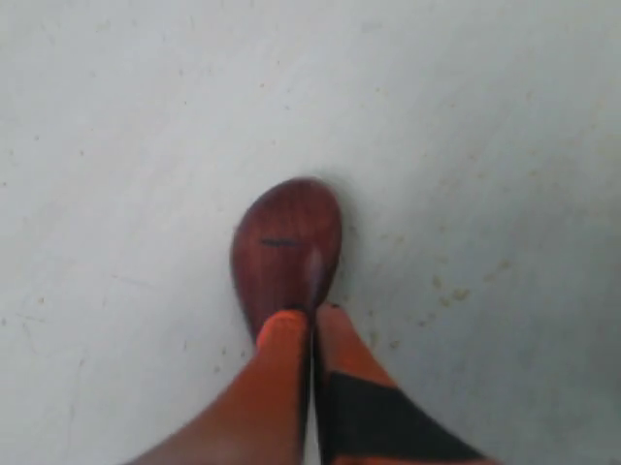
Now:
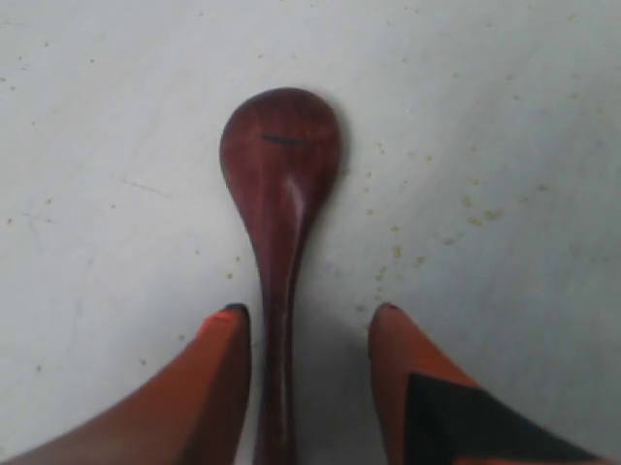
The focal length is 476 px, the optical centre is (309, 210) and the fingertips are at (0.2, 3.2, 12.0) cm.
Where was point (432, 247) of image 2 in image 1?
[407, 329]
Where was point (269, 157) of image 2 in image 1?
[266, 259]
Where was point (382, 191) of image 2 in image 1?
[359, 274]
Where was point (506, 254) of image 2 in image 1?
[475, 333]
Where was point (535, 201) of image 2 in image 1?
[498, 279]
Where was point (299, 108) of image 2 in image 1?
[295, 207]
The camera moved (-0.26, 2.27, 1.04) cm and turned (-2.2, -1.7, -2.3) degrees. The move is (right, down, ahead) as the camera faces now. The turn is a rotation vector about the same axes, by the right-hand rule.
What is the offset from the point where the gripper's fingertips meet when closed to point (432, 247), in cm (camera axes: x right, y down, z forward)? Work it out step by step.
Match in image 1: (407, 329)
Lens distortion: small
With the camera's turn undone = (407, 329) rotated by (2.2, 1.7, 2.3) degrees = (416, 315)
Disparity in y = 315 - 247 = 68 px
Pixels from centre = 315 - 210 = 105 px
Depth = (focal length * move down - pixels from centre * move ahead) / disparity = (476 * 2.27 - 105 * 1.04) / 68 = (1080.52 - 109.2) / 68 = 971.32 / 68 = 14.3 cm
Right of the camera = (x - centre x) * depth / focal length = (432 - 309) * 14.3 / 476 = 3.7 cm
Down from the camera = (y - centre y) * depth / focal length = (247 - 210) * 14.3 / 476 = 1.1 cm
From the fingertips = (right, down, depth) - fingertips = (3.7, 1.1, 14.3) - (0.2, 3.2, 12.0) = (3.5, -2.1, 2.3) cm
Is that point where the fingertips would close? no
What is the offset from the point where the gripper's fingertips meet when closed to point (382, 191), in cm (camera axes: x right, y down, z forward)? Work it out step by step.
Match in image 1: (359, 274)
Lens distortion: small
With the camera's turn undone = (359, 274) rotated by (2.2, 1.7, 2.3) degrees = (371, 258)
Disparity in y = 258 - 191 = 67 px
Pixels from centre = 258 - 210 = 48 px
Depth = (focal length * move down - pixels from centre * move ahead) / disparity = (476 * 2.27 - 48 * 1.04) / 67 = (1080.52 - 49.92) / 67 = 1030.6 / 67 = 15.4 cm
Right of the camera = (x - centre x) * depth / focal length = (382 - 309) * 15.4 / 476 = 2.4 cm
Down from the camera = (y - centre y) * depth / focal length = (191 - 210) * 15.4 / 476 = -0.6 cm
From the fingertips = (right, down, depth) - fingertips = (2.4, -0.6, 15.4) - (0.2, 3.2, 12.0) = (2.2, -3.8, 3.4) cm
Is that point where the fingertips would close? no
